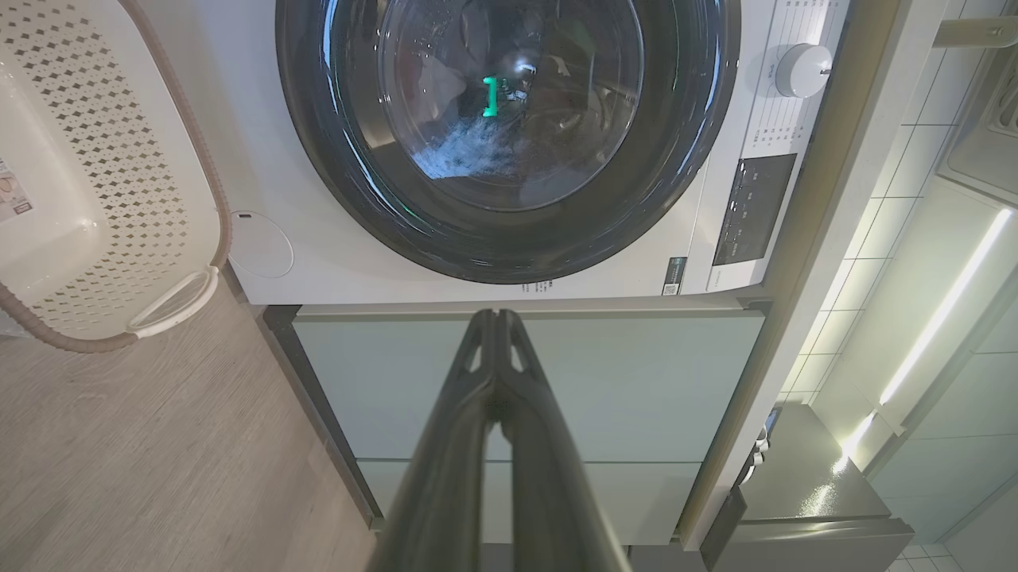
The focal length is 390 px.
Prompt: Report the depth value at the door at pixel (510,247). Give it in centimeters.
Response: 52 centimeters

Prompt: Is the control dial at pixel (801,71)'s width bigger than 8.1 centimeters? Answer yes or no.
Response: no

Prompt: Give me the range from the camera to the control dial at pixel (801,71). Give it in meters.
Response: 0.43 meters

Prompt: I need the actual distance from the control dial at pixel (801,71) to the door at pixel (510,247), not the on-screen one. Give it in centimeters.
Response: 39 centimeters

